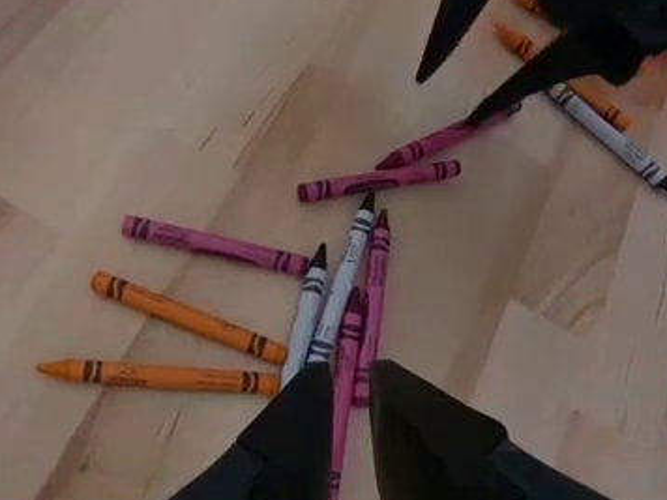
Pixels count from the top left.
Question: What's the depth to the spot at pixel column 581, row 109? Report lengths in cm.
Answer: 33.8 centimetres.

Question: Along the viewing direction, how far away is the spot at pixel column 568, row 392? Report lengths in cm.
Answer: 28.2 centimetres.

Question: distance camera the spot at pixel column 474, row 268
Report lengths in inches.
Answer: 11.5 inches.

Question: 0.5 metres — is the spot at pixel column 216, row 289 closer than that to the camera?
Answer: Yes.

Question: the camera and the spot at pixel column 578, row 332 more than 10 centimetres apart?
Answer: Yes.

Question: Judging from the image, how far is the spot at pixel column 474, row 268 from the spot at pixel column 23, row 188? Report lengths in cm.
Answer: 20.4 centimetres.

